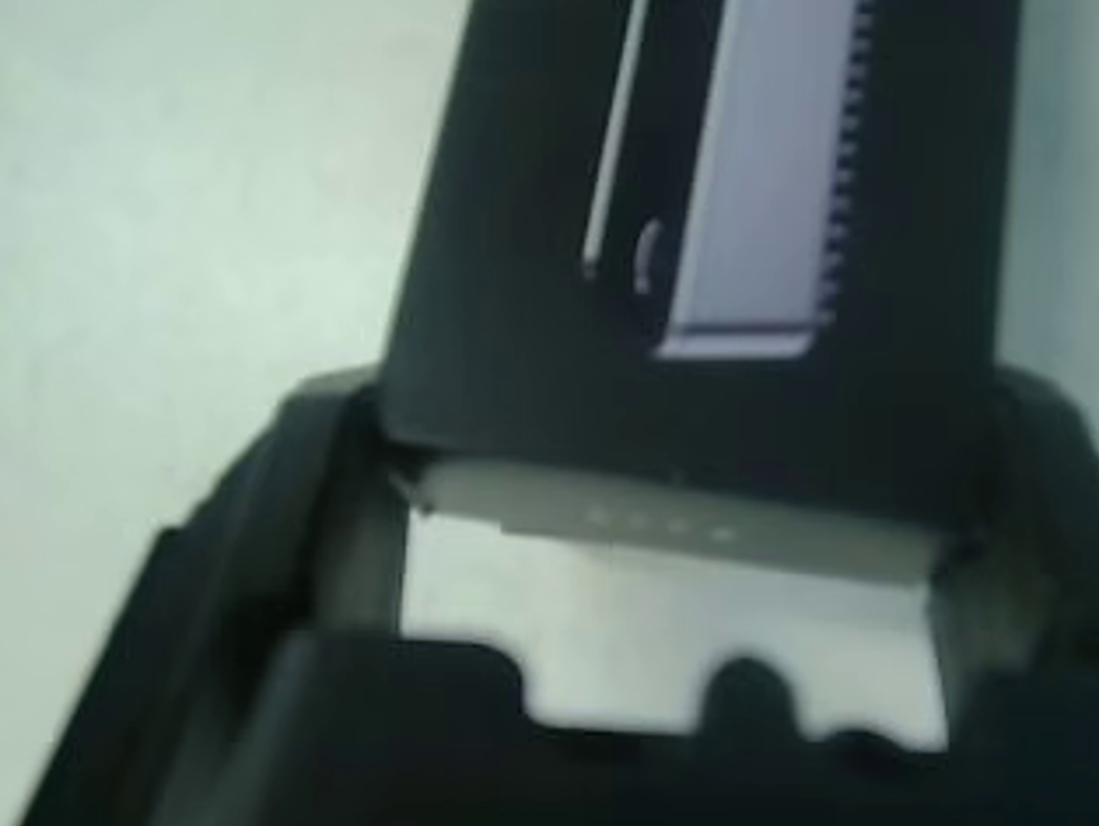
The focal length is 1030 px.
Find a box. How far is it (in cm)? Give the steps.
Position in the image: (698, 323)
Edge pixels: (459, 61), (1014, 102)
Apparent size = sqrt((1014 - 459)^2 + (102 - 61)^2) = 557 px
Real size: about 5.5 cm
Depth = focal length * real size / apparent size = 1030 * 5.5 / 557 = 10.2 cm
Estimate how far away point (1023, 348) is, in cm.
15.7
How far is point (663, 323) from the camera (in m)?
0.097
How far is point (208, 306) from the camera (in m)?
0.175
